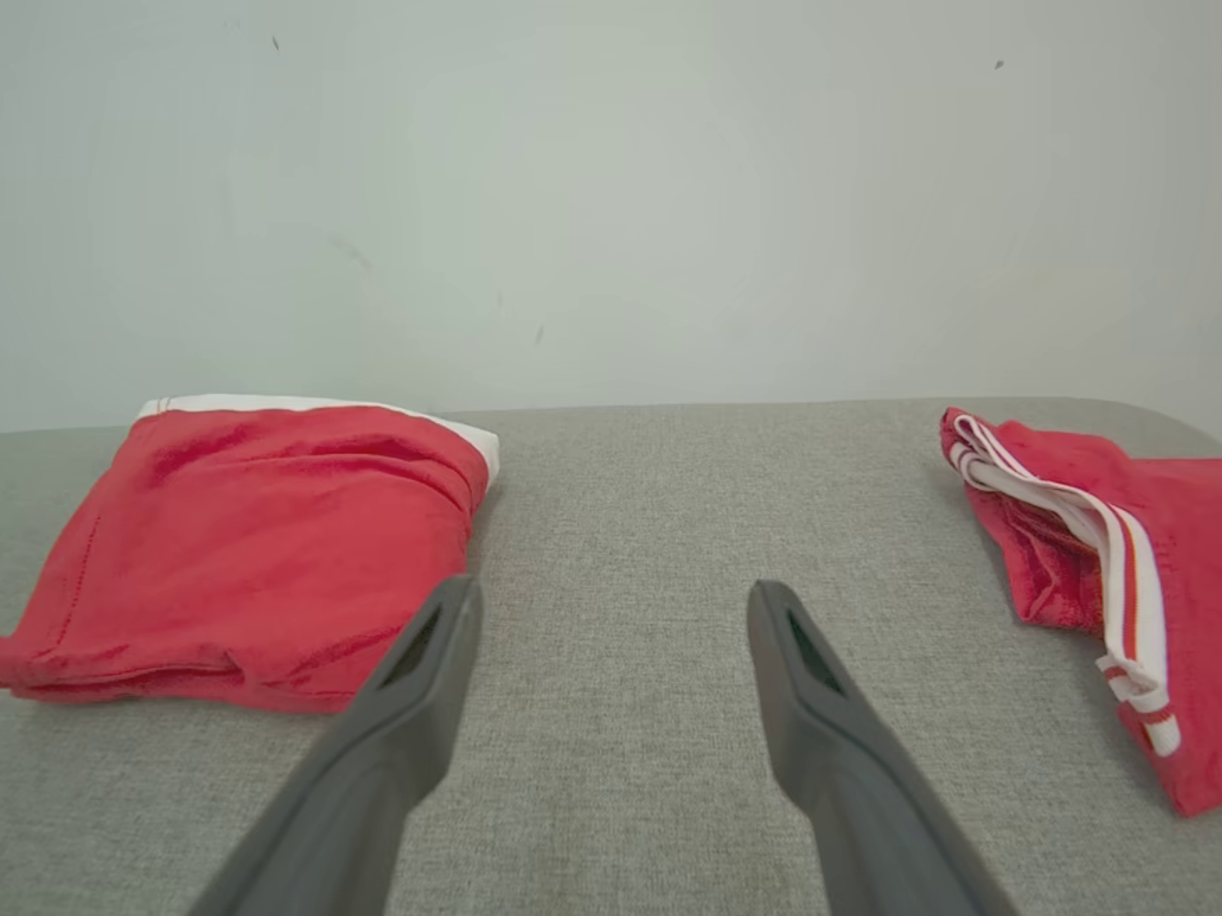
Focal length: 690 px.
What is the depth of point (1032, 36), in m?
0.495
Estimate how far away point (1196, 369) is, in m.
0.617
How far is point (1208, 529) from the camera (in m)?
0.247
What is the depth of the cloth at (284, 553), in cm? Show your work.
Real size: about 15.0 cm
Opposite edges: (54, 545), (463, 560)
Size in pixels = sqrt((463 - 54)^2 + (560 - 545)^2) = 409 px
Distance from the camera = focal length * real size / size in pixels = 690 * 15.0 / 409 = 25.3 cm
